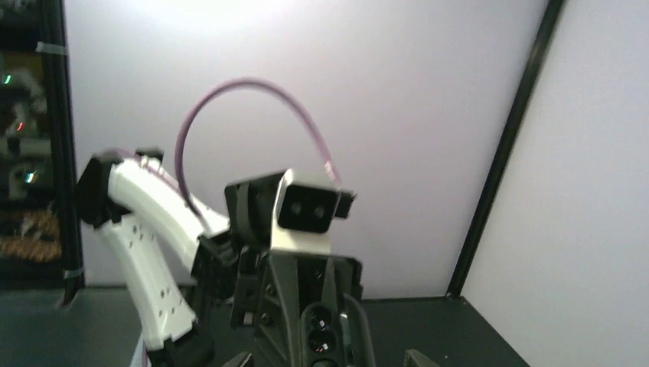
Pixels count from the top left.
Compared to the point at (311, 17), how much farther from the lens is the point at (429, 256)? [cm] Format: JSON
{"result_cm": 30.0}
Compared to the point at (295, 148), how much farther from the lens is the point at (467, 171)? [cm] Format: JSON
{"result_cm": 13.2}
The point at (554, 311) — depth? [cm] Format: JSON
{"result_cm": 73.1}
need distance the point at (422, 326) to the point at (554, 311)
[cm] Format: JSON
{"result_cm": 29.3}
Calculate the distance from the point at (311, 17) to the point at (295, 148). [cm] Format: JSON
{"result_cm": 27.8}
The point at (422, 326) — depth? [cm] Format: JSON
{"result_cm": 82.6}
